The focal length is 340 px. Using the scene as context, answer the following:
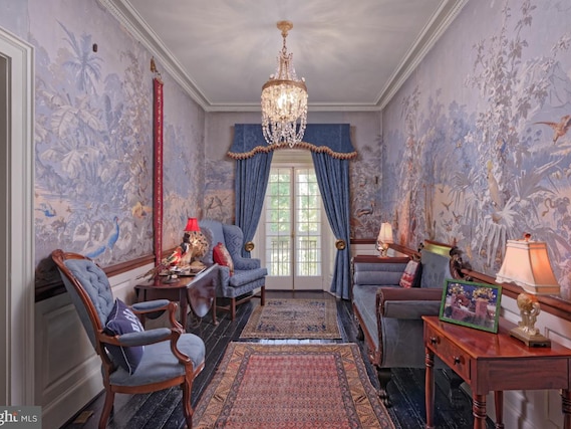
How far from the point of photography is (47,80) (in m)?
2.23

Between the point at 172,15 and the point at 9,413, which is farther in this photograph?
the point at 172,15

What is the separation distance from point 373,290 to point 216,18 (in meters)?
3.19

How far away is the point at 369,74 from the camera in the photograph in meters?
4.50

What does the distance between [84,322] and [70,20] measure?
211 cm

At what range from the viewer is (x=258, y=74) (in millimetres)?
4525

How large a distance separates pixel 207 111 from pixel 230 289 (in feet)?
10.4

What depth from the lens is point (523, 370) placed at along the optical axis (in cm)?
151

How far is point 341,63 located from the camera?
4.14 m

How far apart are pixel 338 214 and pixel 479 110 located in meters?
3.29

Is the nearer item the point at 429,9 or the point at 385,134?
the point at 429,9

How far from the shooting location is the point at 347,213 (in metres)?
5.71

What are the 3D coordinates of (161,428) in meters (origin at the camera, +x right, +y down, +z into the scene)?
(-0.82, 1.41, 2.24)

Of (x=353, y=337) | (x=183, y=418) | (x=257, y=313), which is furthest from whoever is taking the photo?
(x=257, y=313)

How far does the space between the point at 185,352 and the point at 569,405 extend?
2112mm

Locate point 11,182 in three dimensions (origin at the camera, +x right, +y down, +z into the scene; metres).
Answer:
(-1.57, -0.18, 1.97)

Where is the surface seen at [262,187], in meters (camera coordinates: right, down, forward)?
(-0.40, -0.47, 5.83)

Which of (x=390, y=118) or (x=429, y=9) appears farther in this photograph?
(x=390, y=118)

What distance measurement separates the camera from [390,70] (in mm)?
4368

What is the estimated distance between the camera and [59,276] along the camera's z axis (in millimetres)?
2348

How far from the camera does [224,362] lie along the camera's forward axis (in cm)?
322

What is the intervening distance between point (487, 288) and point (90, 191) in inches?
113

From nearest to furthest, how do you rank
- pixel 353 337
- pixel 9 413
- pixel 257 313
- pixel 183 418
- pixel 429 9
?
pixel 9 413 < pixel 183 418 < pixel 429 9 < pixel 353 337 < pixel 257 313
